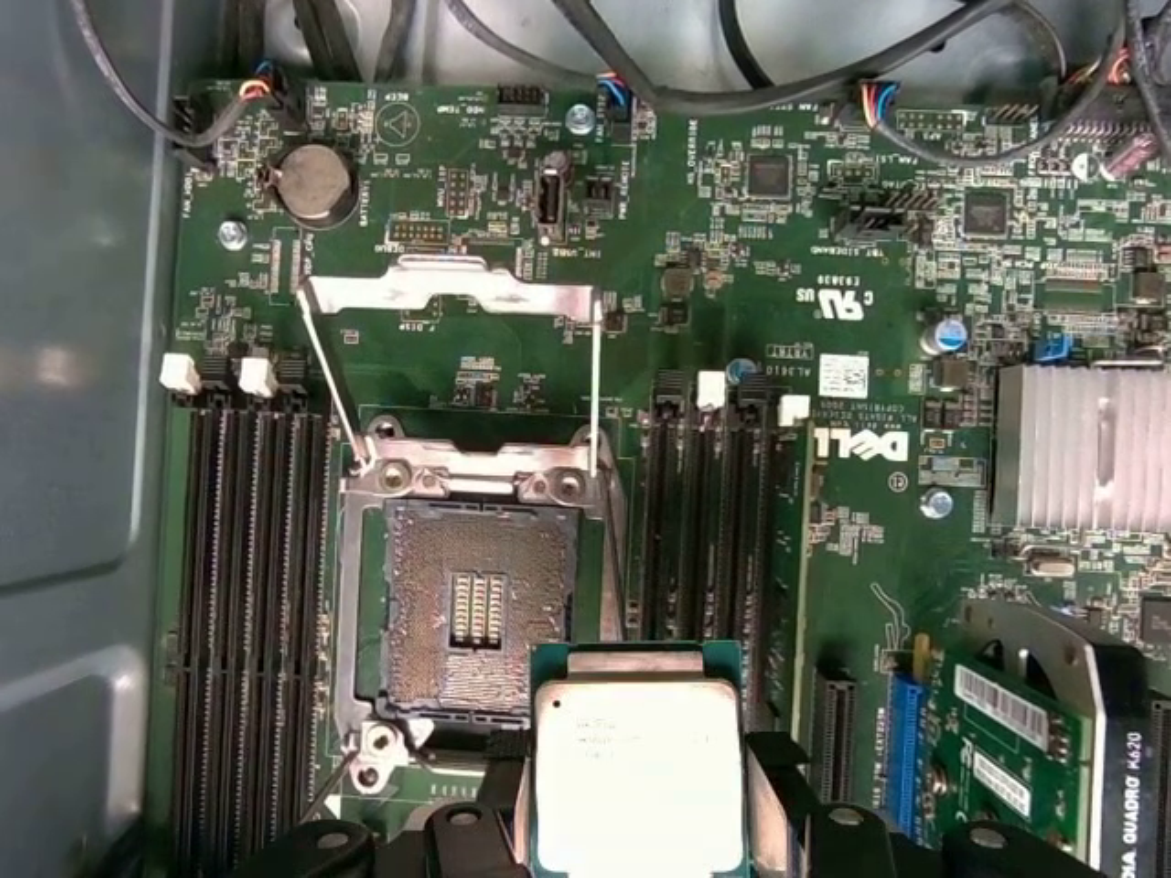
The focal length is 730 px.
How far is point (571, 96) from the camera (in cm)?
19.7
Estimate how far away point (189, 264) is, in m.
0.200
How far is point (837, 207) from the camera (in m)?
0.194
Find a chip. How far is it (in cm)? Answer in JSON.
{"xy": [985, 209], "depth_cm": 19.2}
